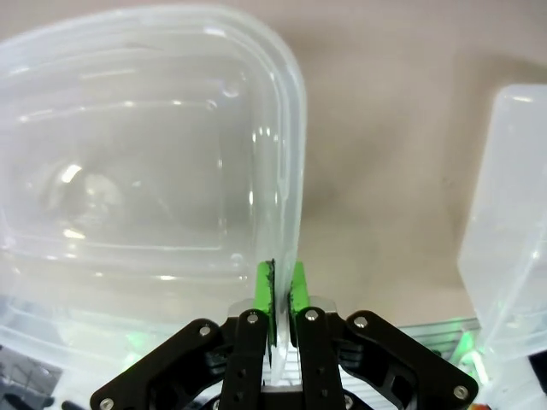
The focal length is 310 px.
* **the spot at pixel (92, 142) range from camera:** 193 millimeters
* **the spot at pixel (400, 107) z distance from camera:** 190 millimeters
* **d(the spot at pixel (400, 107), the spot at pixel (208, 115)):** 126 millimeters
